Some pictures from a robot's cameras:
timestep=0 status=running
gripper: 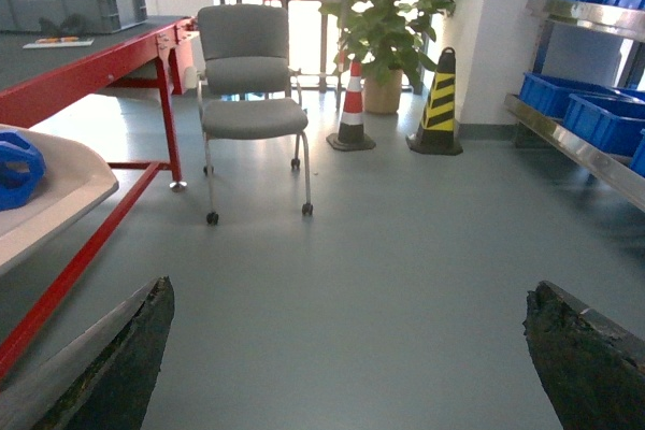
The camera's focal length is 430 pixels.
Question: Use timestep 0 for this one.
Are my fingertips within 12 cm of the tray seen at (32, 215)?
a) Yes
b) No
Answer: b

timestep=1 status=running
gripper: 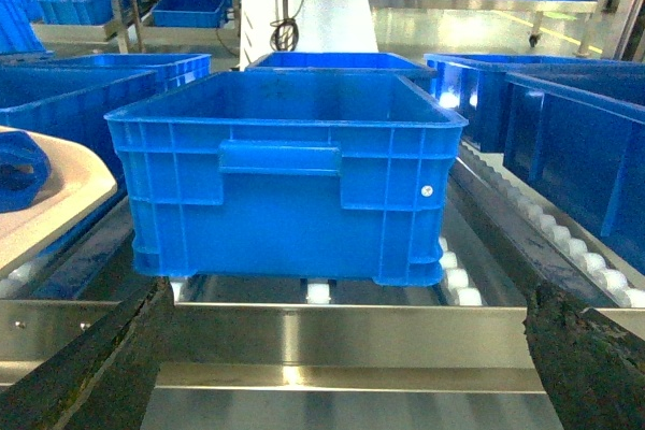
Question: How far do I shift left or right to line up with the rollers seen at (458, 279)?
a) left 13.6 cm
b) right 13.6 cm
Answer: b

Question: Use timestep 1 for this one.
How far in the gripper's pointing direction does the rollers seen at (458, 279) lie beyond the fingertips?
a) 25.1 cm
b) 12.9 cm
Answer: a

